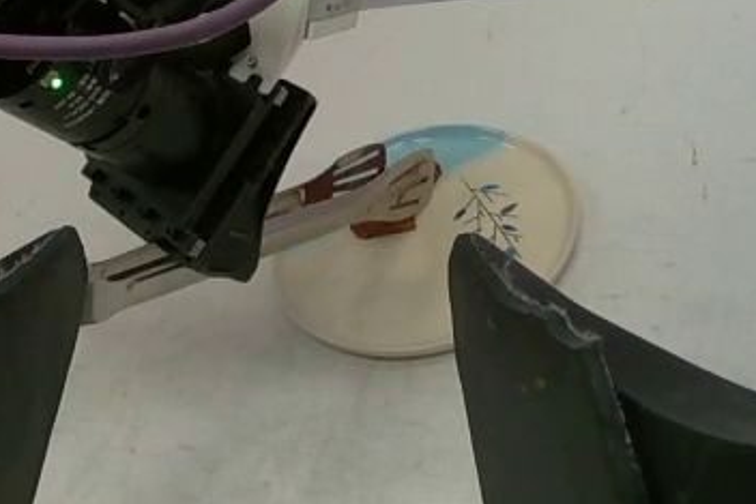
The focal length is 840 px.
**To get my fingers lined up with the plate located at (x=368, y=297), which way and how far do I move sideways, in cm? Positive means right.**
4.9

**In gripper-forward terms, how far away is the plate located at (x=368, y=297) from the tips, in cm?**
19.2

